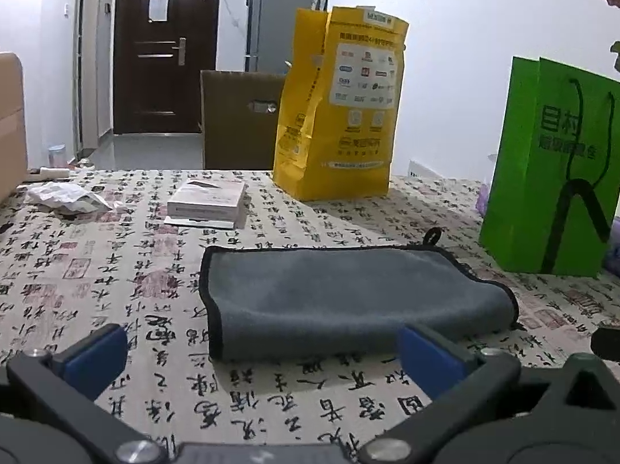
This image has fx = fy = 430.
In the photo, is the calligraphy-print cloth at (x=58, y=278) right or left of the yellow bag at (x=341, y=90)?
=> left
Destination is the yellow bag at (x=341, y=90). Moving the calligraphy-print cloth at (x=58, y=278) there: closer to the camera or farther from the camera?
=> farther
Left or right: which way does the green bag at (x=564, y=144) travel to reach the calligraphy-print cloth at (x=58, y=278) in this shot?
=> left
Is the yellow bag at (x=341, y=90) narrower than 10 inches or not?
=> yes
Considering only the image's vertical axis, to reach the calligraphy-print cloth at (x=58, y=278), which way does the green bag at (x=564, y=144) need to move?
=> down
